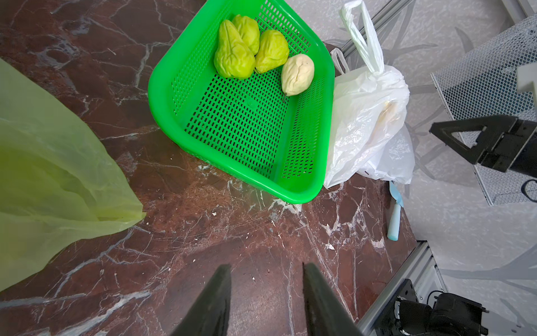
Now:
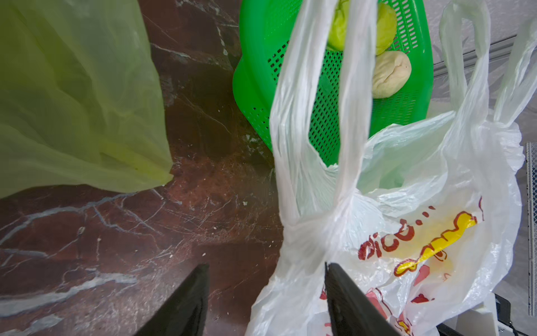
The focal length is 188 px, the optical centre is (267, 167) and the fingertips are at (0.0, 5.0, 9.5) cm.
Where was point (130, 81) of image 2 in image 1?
[99, 170]
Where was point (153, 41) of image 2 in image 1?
[109, 135]
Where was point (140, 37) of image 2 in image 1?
[96, 147]
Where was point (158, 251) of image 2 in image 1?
[159, 268]
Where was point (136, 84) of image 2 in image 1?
[102, 170]
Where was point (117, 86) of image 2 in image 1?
[92, 176]
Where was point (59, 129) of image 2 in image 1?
[70, 211]
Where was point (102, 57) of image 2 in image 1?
[79, 166]
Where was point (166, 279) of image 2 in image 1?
[170, 286]
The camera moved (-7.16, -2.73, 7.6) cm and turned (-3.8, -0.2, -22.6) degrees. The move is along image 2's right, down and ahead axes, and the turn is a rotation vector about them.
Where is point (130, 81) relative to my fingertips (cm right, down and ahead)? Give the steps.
Match in image 1: (99, 170)
Lens distortion: small
With the camera's turn undone = (99, 170) rotated by (3.8, 0.2, 22.6) degrees = (112, 93)
Disparity in x = 112 − 130 = -18 px
Pixels from centre = 112 − 267 = -155 px
Depth = (focal length × move right − pixels from centre × move ahead) ÷ disparity = (188 × (-7.16) − (-155) × 7.6) ÷ (-18) = (-1346.08 − (-1178)) ÷ (-18) = -168.08 ÷ (-18) = 9.3 cm
Right of the camera ≈ -6.8 cm
Down from the camera ≈ -3.9 cm
From the fingertips = (right, down, depth) − fingertips = (-6.8, -3.9, 9.3) − (0.0, 5.0, 9.5) = (-6.8, -8.9, -0.2) cm
Would closing now pinch that exact spot? no
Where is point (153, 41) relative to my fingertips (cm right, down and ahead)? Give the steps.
Match in image 1: (109, 135)
Lens distortion: small, but non-square pixels can throw off triangulation
Depth ≈ 16.8 cm
Right of the camera ≈ -10.2 cm
Down from the camera ≈ -10.5 cm
From the fingertips = (right, down, depth) − fingertips = (-10.2, -10.5, 16.8) − (0.0, 5.0, 9.5) = (-10.2, -15.5, 7.3) cm
Would closing now pinch that exact spot? no
